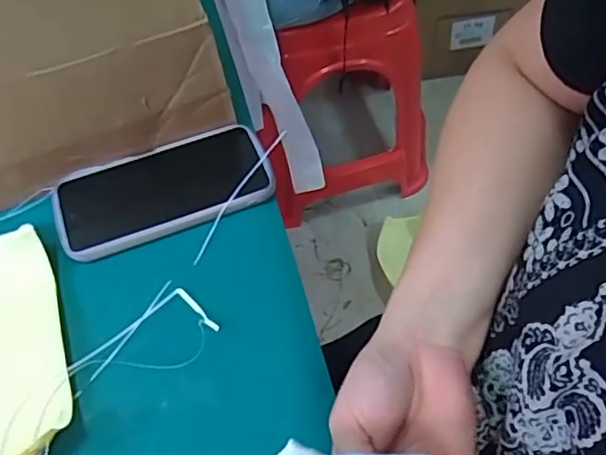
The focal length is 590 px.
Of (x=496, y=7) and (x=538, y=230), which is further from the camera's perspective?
(x=496, y=7)

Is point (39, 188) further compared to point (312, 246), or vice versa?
point (312, 246)

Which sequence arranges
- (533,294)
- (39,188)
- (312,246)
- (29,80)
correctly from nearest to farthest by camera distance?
(533,294) < (29,80) < (39,188) < (312,246)

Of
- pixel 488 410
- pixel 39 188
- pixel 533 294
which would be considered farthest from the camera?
pixel 39 188

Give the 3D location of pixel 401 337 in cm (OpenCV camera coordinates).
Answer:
(5.4, 6.0, 32.0)

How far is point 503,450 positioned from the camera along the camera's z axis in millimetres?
298

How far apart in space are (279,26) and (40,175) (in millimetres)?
564

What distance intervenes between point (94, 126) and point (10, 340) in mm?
174

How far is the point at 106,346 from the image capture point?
41.0 centimetres

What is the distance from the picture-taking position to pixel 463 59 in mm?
1523

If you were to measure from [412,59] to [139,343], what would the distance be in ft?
2.764

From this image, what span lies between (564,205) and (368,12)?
790 mm

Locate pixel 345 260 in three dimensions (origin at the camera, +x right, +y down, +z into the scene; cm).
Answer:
(9.4, 7.2, 128.6)

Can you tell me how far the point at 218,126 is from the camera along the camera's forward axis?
1.687 feet

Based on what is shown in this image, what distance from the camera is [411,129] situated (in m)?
1.235

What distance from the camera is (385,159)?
1.258 m

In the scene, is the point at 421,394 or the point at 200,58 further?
the point at 200,58

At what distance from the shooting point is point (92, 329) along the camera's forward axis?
0.422 meters

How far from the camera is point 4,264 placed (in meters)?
0.445

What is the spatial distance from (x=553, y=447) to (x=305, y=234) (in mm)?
1066

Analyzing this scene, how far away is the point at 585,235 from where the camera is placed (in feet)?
0.808

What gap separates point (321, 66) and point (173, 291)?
0.692 meters

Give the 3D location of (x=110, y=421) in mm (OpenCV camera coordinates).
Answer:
(-126, 128, 389)
